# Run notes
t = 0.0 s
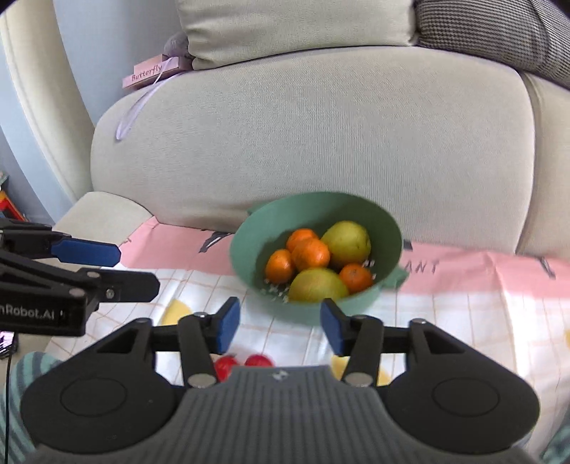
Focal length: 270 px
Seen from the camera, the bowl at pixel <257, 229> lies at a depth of 35.6 cm.
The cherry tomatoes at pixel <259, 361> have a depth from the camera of 25.5 cm.
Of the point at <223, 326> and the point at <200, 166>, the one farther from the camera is the point at <200, 166>.
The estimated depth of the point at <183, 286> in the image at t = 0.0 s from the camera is 37.2 cm.
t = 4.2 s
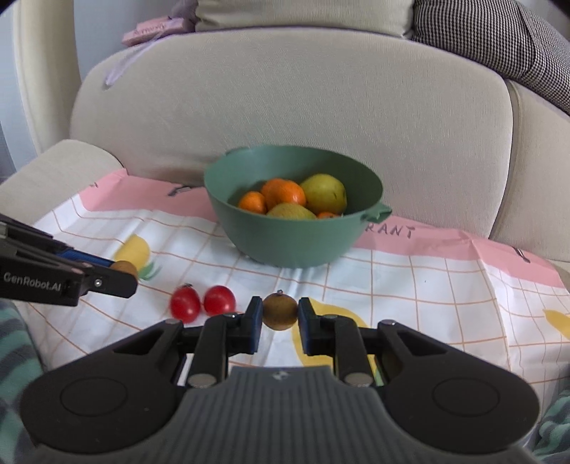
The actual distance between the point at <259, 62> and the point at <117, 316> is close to 40.5 cm.
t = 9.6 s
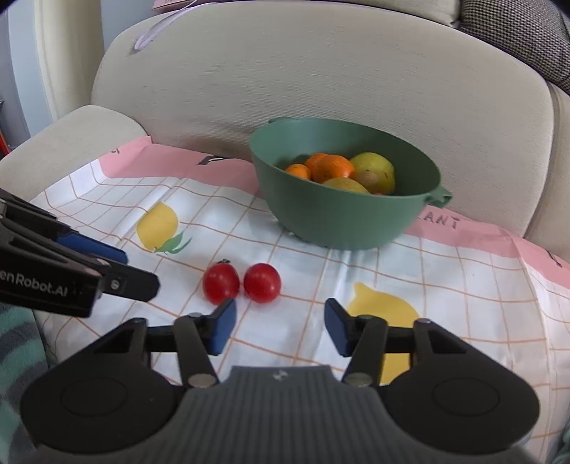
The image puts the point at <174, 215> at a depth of 28.0 cm.
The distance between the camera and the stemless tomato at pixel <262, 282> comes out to 19.9 cm.
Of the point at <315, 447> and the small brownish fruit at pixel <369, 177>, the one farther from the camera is the small brownish fruit at pixel <369, 177>.
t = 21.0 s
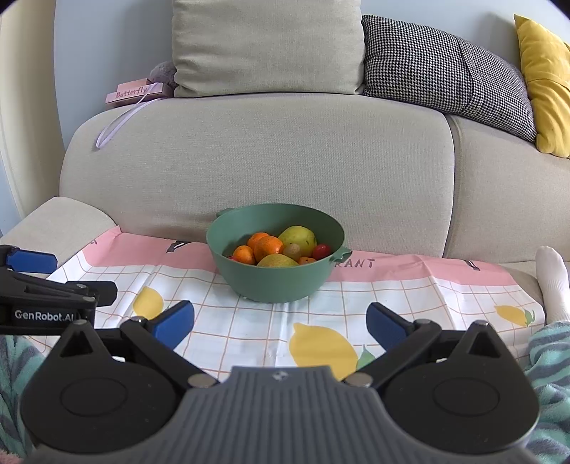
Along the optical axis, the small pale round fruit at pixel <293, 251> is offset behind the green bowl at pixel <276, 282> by 6.5 cm.
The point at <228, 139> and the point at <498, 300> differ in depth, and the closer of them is the point at <498, 300>.
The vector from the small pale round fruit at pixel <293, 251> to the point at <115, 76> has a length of 77.7 cm.
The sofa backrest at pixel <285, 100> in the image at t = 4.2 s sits 36.5 cm from the camera.
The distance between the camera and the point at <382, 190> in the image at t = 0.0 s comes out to 36.3 cm.
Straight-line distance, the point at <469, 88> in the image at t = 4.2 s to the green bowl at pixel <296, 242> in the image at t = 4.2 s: 38.2 cm.
